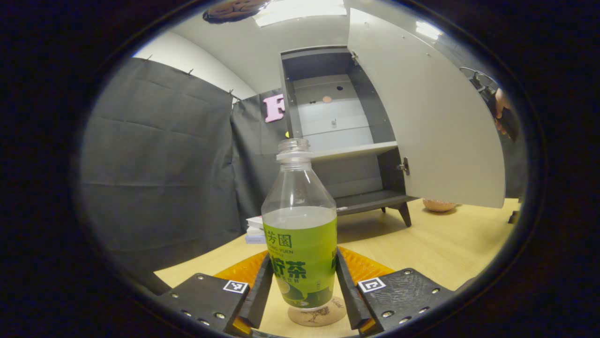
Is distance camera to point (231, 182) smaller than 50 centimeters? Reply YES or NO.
NO
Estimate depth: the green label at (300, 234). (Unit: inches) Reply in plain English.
Relative to the camera, the green label at (300, 234) sits at a depth of 3.7 inches.
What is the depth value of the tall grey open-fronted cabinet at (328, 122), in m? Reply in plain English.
Seen from the camera, the tall grey open-fronted cabinet at (328, 122) lies at a depth of 0.791 meters.
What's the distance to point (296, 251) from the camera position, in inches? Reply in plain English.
Measured from the camera, point (296, 251) is 3.7 inches away.
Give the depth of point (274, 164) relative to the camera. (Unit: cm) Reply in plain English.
The camera is separated from point (274, 164) by 115.4 centimeters.
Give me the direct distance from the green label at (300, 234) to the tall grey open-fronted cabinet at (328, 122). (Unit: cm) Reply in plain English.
Measured in 3D, the distance from the green label at (300, 234) to the tall grey open-fronted cabinet at (328, 122) is 80.2 centimeters.
